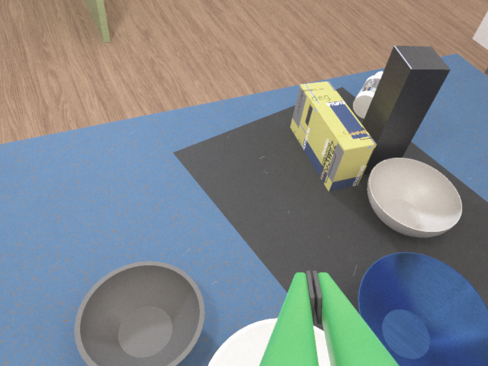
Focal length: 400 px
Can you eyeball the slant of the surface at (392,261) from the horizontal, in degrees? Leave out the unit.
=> 55
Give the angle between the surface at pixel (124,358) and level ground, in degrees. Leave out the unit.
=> 42
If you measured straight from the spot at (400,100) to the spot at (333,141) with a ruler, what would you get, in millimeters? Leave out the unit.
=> 99
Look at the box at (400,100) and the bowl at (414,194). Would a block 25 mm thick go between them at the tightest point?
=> No
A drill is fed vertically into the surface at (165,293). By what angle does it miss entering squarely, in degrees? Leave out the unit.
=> 46
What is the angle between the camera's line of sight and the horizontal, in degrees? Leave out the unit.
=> 49
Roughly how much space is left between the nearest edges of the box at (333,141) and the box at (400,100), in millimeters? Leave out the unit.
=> 18
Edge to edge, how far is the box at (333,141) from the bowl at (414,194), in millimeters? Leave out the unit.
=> 11
